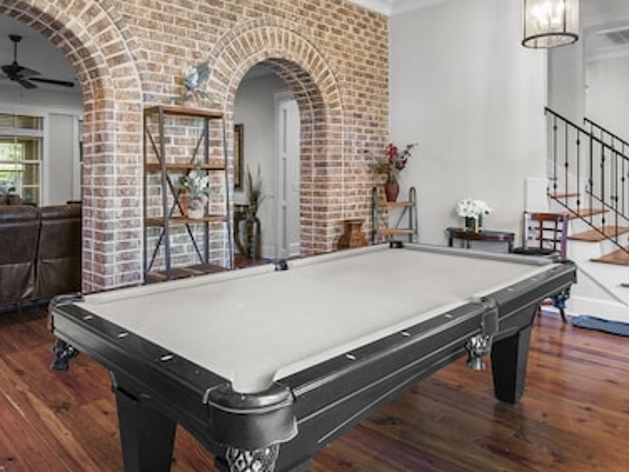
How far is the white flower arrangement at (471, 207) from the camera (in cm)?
449.2
